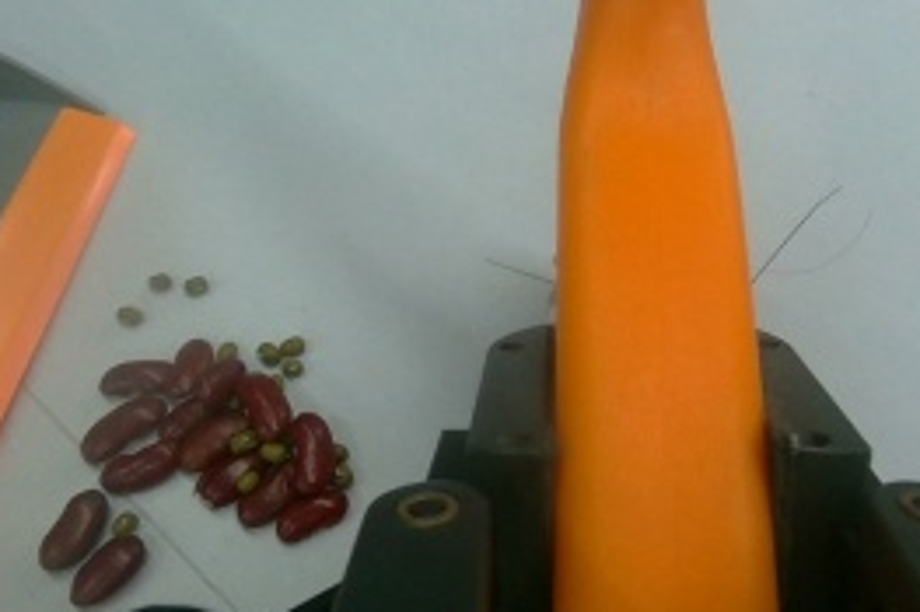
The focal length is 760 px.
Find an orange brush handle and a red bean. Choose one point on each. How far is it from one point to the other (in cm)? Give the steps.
Orange brush handle: pixel (666, 585), depth ≈ 7.4 cm
Red bean: pixel (75, 533), depth ≈ 14.7 cm
Gap in the image plane ≈ 10.6 cm
Depth gap = 14.7 − 7.4 = 7.3 cm
Total distance = √(gap in the image plane² + depth gap²) = √(10.6² + 7.3²) = 12.9 cm
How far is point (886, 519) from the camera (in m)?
0.069
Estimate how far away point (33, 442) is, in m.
0.158
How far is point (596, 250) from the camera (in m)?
0.092
